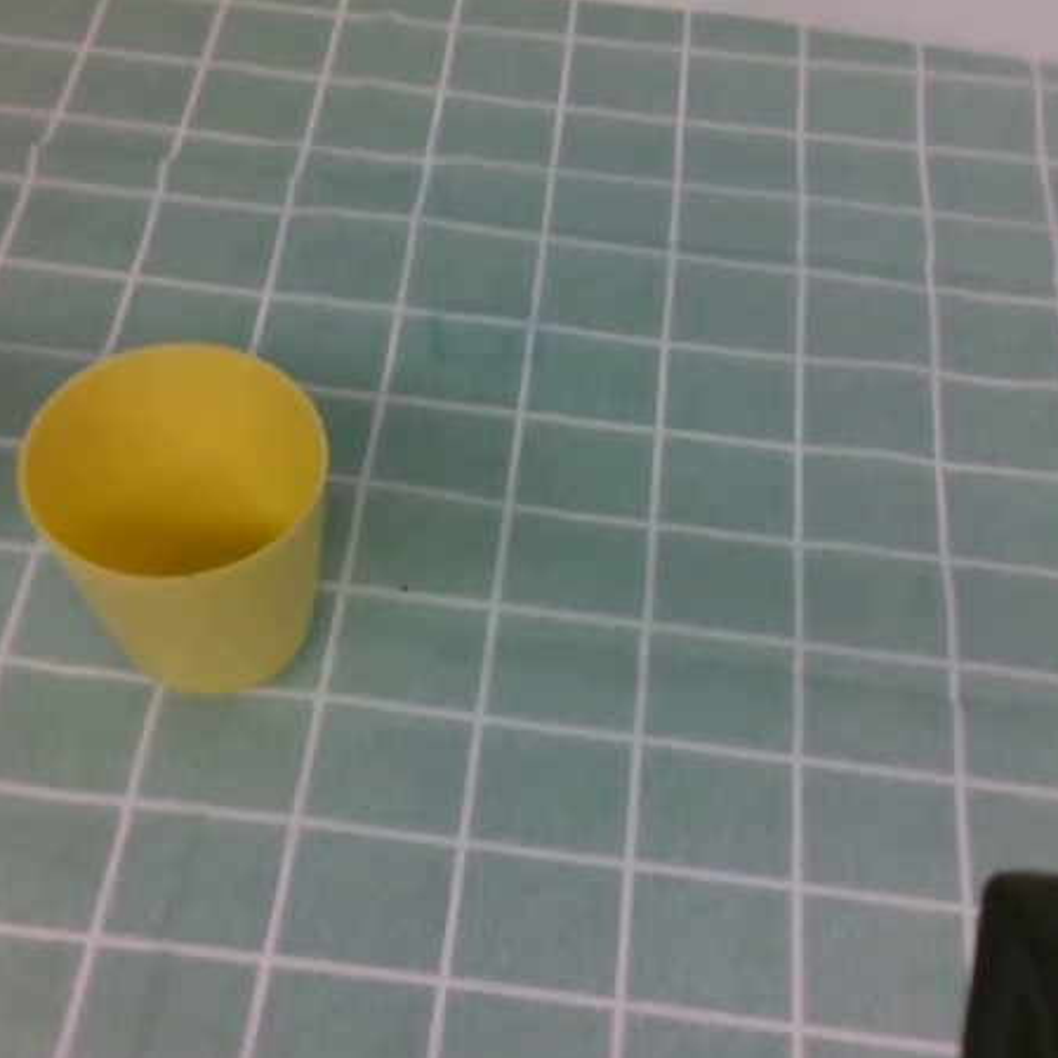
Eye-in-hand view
quick one: x, y, z of the yellow cup from the camera in cm? axes x right, y down, z forward. Answer: (-9.7, -3.3, 42.1)
